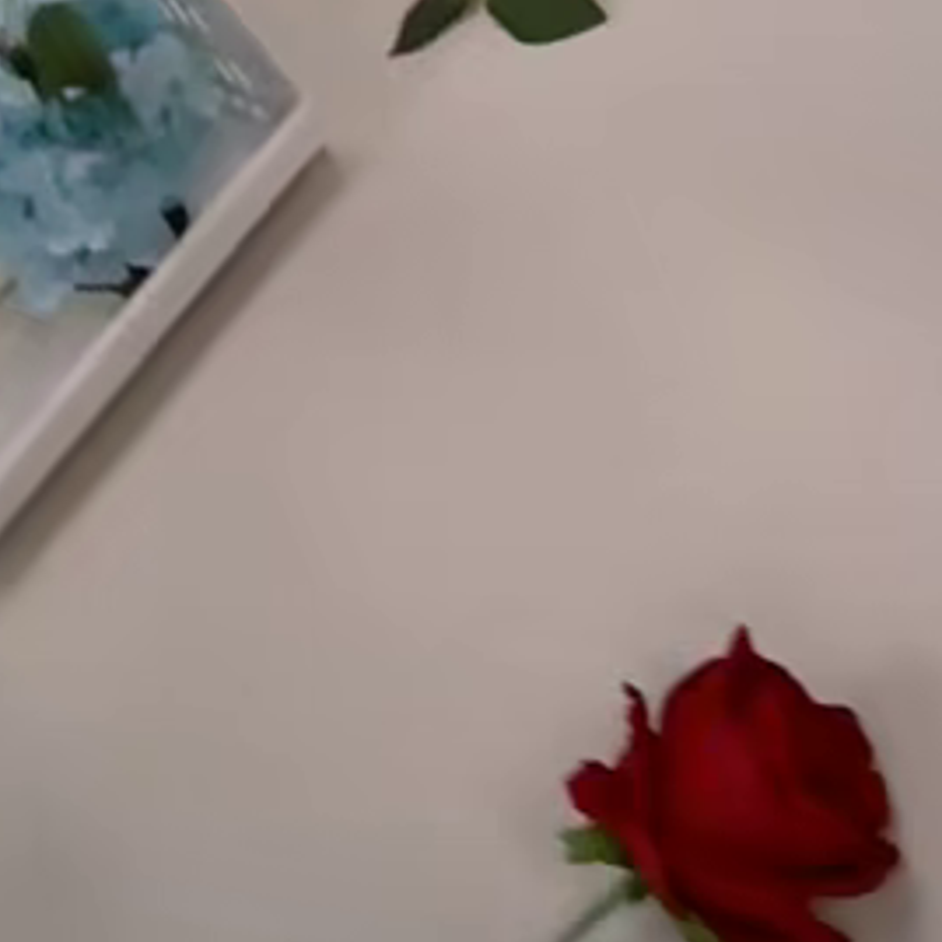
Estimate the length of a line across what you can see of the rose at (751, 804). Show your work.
Real size ≈ 7.3 cm
Opposite edges: (671, 915), (824, 706)
Size in pixels = √((824 - 671)² + (915 - 706)²) = 259 px
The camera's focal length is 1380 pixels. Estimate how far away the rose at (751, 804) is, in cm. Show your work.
Distance from the camera = focal length × real size / size in pixels = 1380 × 7.3 / 259 = 38.9 cm
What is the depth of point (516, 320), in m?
0.587
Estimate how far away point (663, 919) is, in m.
0.417
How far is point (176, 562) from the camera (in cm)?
63.7
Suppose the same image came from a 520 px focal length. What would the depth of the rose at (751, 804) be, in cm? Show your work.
Distance from the camera = focal length × real size / size in pixels = 520 × 7.3 / 259 = 14.7 cm
